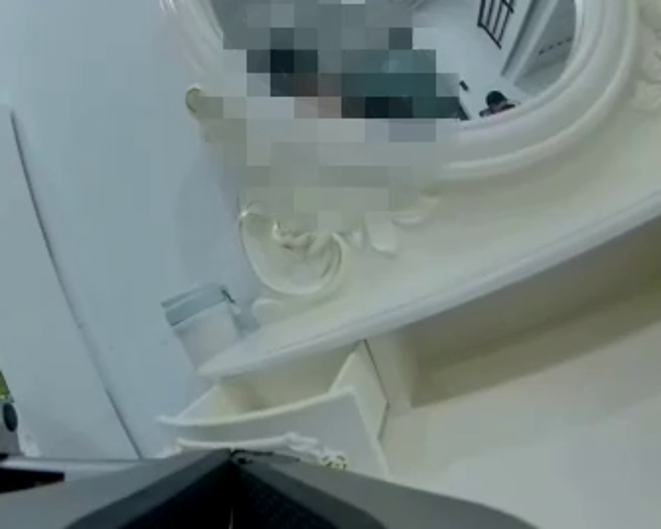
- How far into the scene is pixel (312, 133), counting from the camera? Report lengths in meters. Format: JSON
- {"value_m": 0.308}
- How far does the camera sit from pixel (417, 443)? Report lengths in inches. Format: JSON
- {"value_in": 7.7}
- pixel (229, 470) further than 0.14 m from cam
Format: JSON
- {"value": false}
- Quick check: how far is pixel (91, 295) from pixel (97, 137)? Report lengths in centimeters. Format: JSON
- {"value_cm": 39.0}
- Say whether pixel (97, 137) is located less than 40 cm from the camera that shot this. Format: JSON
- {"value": false}
